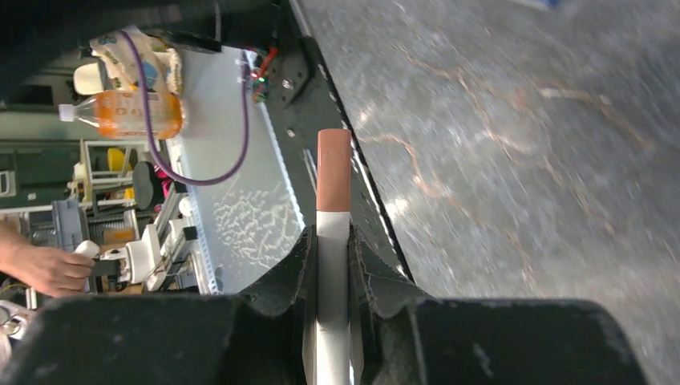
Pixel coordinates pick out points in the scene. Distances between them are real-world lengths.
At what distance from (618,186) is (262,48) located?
14.10 inches

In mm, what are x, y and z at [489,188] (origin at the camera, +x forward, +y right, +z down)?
(227, 100, -3)

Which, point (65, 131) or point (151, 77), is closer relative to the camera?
point (151, 77)

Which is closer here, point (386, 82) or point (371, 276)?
point (371, 276)

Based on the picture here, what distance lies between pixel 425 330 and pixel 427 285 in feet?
0.835

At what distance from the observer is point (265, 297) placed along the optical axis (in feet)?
0.246

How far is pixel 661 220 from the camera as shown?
6.42 inches

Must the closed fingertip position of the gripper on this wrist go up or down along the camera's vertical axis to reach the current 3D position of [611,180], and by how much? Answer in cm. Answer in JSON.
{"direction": "up", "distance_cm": 2.4}

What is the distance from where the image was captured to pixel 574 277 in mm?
193

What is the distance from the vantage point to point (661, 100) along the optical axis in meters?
0.159

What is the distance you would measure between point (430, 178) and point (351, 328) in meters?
0.171

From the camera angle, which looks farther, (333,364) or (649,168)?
(649,168)

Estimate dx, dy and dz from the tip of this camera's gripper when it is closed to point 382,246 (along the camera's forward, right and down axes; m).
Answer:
(0.160, 0.041, 0.031)

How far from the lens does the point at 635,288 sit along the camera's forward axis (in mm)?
173

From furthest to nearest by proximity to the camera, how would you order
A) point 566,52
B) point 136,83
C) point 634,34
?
point 136,83 → point 566,52 → point 634,34

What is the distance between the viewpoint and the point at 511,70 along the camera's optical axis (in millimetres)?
210

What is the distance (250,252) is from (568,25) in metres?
0.456

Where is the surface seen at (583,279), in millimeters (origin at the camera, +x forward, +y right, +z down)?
(190, 136, 47)

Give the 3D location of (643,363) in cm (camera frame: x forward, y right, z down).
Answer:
(17.3, 15.3, 8.5)

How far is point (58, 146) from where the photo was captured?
4.509m

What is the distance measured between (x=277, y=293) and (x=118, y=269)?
98.6cm

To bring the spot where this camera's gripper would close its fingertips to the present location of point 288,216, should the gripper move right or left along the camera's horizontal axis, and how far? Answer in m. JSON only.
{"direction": "left", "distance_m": 0.059}

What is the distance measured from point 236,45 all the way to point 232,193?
0.243 m

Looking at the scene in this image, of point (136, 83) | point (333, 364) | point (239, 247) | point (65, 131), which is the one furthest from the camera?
point (65, 131)

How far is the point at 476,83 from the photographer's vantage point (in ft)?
0.747

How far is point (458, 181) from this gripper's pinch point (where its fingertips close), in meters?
0.131

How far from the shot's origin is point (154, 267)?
34.33 inches
